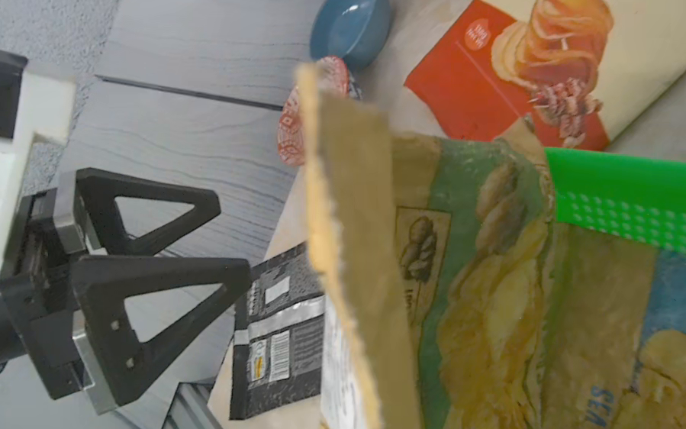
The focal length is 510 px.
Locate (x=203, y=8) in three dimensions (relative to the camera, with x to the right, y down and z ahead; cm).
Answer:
(-15.2, -21.5, 60.2)

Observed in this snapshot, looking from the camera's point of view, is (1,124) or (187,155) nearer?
(1,124)

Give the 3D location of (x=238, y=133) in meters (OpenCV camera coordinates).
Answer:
(-0.119, -0.088, 0.634)

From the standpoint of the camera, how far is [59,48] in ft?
1.823

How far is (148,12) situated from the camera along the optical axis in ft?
1.916

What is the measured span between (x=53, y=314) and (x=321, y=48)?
43.8cm

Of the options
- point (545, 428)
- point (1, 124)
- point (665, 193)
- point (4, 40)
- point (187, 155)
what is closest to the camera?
point (665, 193)

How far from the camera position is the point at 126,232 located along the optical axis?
13.09 inches

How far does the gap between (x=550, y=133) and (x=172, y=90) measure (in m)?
0.425

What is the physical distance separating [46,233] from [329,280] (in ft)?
0.809

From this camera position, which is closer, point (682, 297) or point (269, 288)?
point (682, 297)

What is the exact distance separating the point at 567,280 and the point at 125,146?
19.22 inches

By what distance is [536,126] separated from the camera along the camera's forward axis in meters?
0.360

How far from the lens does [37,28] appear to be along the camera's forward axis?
54.3 cm

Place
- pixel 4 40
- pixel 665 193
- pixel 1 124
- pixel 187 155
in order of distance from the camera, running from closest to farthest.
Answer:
pixel 665 193 < pixel 1 124 < pixel 4 40 < pixel 187 155

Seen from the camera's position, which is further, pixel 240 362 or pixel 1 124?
pixel 240 362

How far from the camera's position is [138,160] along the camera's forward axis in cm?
60.0

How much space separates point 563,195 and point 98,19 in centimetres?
50.5

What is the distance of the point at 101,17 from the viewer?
0.568m

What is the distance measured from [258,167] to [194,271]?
395mm

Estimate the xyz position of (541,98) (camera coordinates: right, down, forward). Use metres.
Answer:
(0.148, -0.079, 0.363)

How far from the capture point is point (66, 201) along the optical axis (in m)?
0.285

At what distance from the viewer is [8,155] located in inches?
9.72
